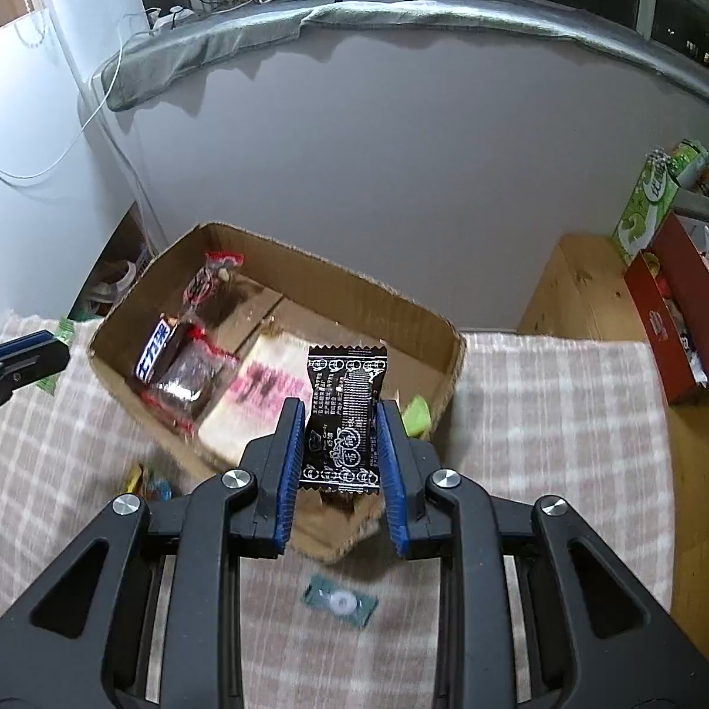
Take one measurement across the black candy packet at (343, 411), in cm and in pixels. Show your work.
Actual span ≈ 5.2 cm
Edges: (339, 493), (348, 346)
Span in the image = √((348 - 339)² + (493 - 346)²) = 147 px
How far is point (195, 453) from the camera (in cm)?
23.4
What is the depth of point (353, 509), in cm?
22.1
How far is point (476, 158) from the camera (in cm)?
57.2
